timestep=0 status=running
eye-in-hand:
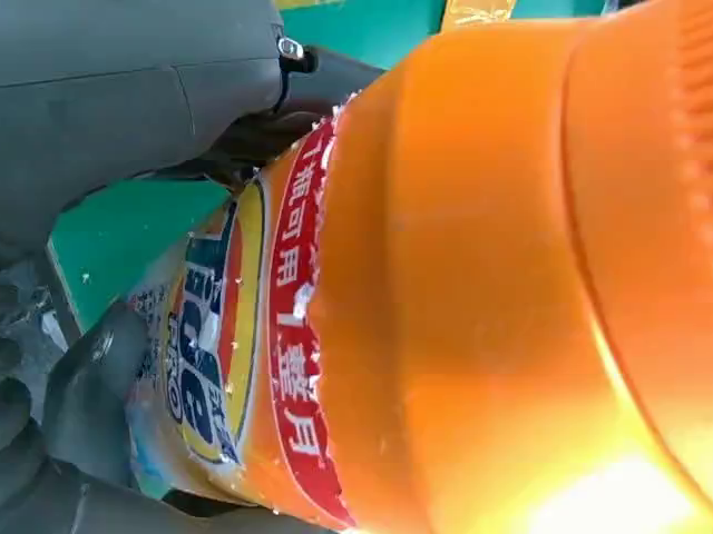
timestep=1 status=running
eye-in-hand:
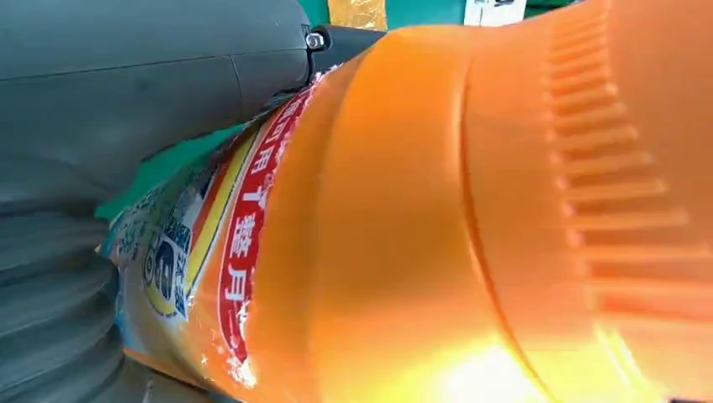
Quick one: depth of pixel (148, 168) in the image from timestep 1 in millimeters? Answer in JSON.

{"result_mm": 299}

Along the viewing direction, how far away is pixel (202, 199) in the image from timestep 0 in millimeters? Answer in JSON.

{"result_mm": 289}

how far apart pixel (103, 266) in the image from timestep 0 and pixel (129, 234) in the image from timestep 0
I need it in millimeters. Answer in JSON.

{"result_mm": 22}

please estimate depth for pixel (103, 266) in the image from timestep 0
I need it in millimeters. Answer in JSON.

{"result_mm": 258}

